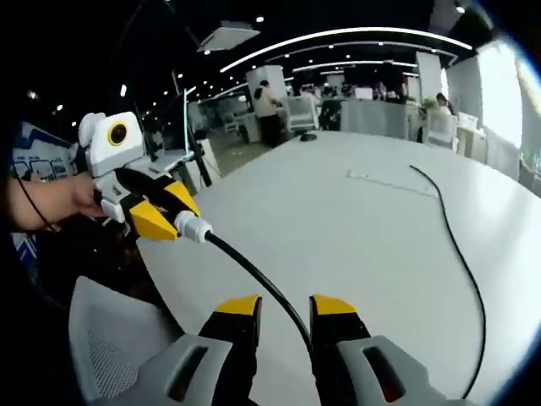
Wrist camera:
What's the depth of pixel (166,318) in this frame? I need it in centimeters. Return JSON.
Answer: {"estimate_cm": 25.2}
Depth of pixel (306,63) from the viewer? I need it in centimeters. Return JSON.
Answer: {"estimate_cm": 397.9}
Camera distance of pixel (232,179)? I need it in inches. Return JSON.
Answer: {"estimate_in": 25.9}
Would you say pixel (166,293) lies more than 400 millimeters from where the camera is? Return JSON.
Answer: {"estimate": false}
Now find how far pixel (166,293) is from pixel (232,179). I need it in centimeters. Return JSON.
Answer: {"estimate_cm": 47.6}
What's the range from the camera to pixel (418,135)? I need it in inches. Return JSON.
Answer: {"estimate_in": 84.3}
